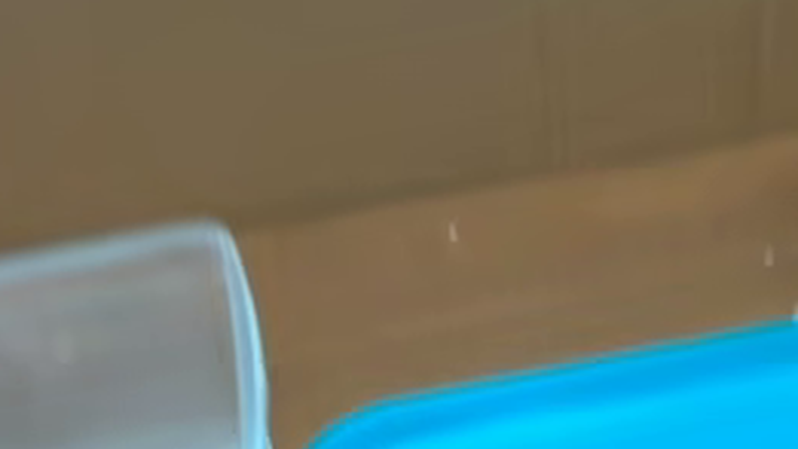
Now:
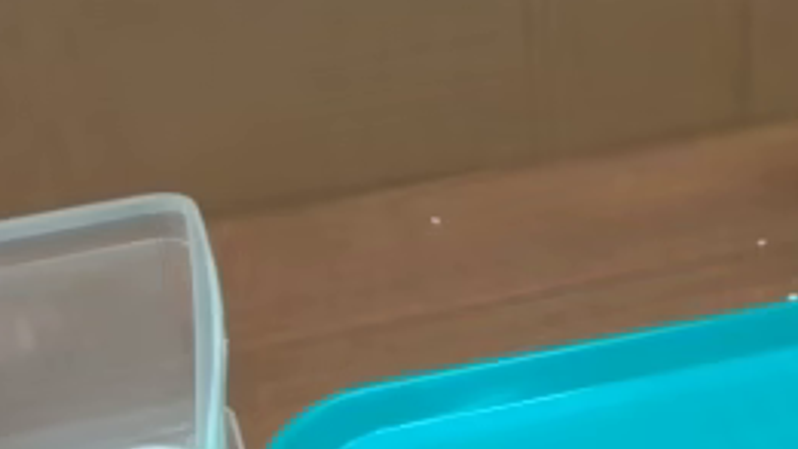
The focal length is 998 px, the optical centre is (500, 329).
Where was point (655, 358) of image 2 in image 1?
[665, 377]
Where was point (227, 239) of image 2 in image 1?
[256, 254]
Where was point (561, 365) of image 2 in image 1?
[575, 382]
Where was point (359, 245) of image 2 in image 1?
[380, 258]
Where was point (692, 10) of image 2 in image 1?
[704, 27]
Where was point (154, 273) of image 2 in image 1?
[191, 302]
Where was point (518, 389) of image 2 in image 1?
[534, 406]
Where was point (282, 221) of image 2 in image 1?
[306, 232]
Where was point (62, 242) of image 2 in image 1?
[107, 271]
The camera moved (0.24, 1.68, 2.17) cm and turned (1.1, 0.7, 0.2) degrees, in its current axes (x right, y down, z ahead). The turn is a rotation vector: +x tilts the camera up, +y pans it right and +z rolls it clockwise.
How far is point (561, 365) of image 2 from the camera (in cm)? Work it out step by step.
In image 1: (575, 382)
Lens distortion: small
Corrected for the turn = (575, 382) rotated by (-1.1, -0.7, -0.2) degrees = (563, 401)
Shift in y = 401 - 365 = 36 px
Pixels from centre = 401 - 329 = 72 px
Depth = (focal length · move down - pixels from centre · move ahead) / shift = (998 · 1.68 - 72 · 2.17) / 36 = (1676.64 - 156.24) / 36 = 1520.4 / 36 = 42.2 cm
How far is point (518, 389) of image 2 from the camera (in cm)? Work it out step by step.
In image 1: (534, 406)
Lens distortion: small
Corrected for the turn = (534, 406) rotated by (-1.1, -0.7, -0.2) degrees = (522, 425)
Shift in y = 425 - 389 = 36 px
Pixels from centre = 425 - 329 = 96 px
Depth = (focal length · move down - pixels from centre · move ahead) / shift = (998 · 1.68 - 96 · 2.17) / 36 = (1676.64 - 208.32) / 36 = 1468.32 / 36 = 40.8 cm
